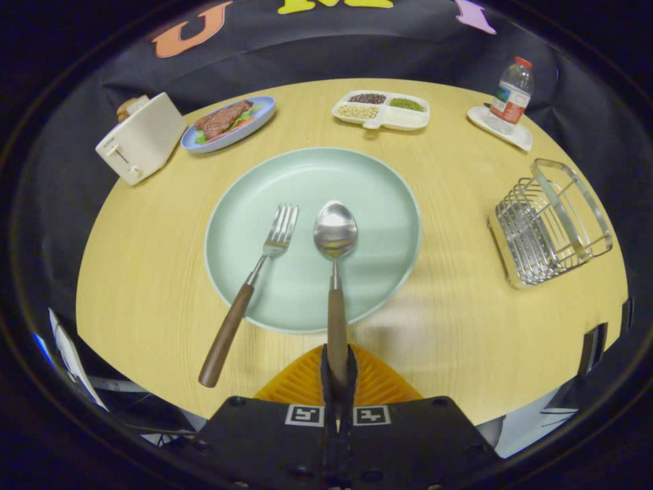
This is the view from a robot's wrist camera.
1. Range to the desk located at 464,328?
approx. 14.8 cm
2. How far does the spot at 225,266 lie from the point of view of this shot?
approx. 19.4 cm
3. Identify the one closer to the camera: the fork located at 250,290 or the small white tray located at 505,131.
the fork
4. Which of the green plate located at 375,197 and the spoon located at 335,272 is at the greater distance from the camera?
the green plate
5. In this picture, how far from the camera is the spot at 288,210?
approx. 22.4 cm
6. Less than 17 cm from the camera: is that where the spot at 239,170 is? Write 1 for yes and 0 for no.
0
